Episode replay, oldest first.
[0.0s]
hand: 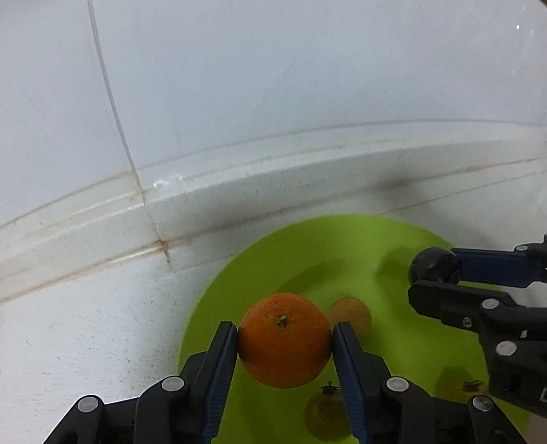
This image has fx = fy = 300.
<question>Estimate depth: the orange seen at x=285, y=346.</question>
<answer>~10.0 cm</answer>
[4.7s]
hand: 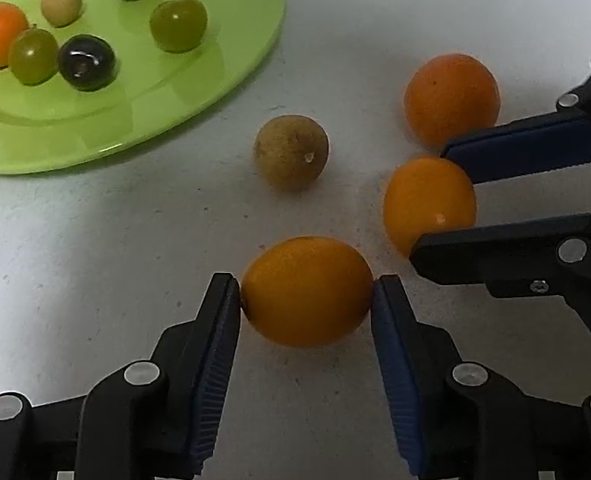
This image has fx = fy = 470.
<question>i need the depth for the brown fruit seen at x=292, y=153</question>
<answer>~16.1 cm</answer>
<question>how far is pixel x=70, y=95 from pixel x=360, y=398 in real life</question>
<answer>~18.4 cm</answer>
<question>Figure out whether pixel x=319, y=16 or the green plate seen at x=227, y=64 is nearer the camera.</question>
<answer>the green plate seen at x=227, y=64</answer>
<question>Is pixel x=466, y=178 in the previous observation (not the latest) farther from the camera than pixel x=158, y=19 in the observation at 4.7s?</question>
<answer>yes</answer>
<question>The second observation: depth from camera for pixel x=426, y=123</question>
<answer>~17.3 cm</answer>
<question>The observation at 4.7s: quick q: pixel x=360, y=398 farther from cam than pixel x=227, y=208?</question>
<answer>no</answer>
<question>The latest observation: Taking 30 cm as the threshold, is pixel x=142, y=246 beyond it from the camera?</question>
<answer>no</answer>
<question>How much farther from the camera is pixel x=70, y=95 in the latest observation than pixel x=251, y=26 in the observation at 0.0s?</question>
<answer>5.5 cm</answer>
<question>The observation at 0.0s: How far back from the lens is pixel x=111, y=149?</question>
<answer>~16.5 cm</answer>
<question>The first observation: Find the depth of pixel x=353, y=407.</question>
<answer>~7.4 cm</answer>
